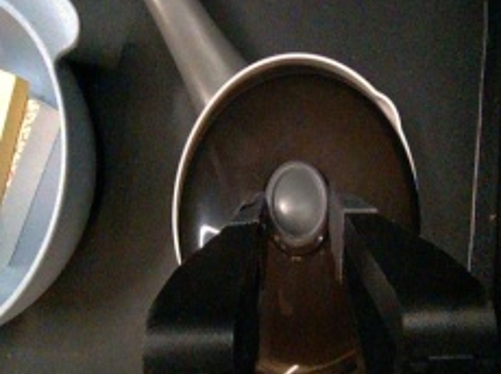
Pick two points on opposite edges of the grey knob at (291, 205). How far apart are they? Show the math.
Actual size: about 2.3 cm
Edge pixels: (266, 205), (327, 205)
Size in pixels = 327 - 266 = 61 px
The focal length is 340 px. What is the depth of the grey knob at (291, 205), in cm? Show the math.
Depth = focal length * actual size / size in pixels = 340 * 2.3 / 61 = 12.8 cm
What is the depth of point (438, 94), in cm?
21.2
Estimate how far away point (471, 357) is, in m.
0.071
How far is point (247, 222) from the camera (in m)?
0.116
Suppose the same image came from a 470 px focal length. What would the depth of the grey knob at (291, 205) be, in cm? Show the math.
Depth = focal length * actual size / size in pixels = 470 * 2.3 / 61 = 17.7 cm
